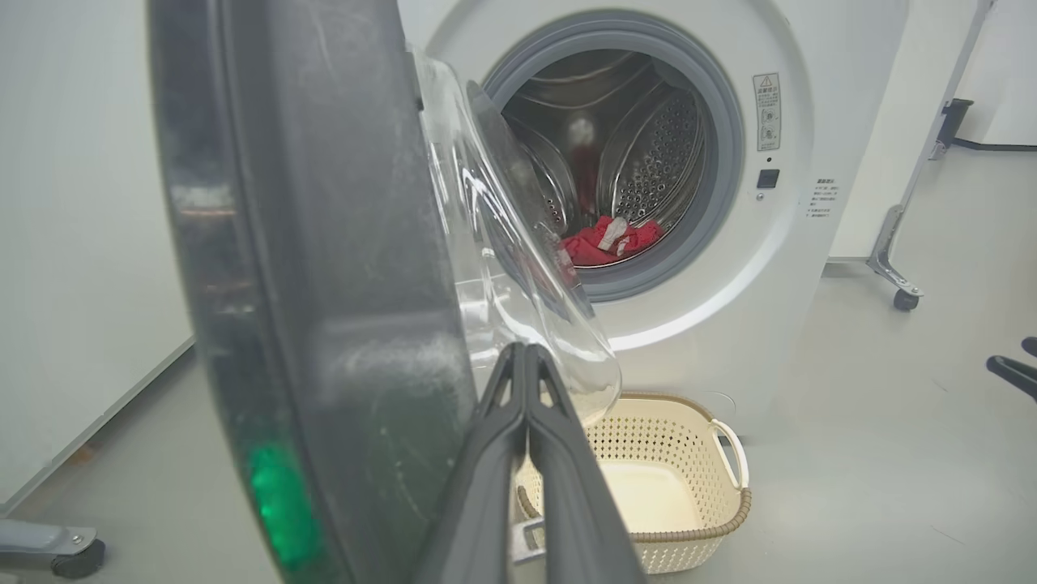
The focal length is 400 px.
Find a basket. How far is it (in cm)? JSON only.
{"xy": [682, 497], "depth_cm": 56.1}
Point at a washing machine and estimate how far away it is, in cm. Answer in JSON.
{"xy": [772, 66], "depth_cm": 37.6}
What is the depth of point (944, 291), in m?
1.00
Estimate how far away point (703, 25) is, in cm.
36.4
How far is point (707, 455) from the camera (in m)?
0.53
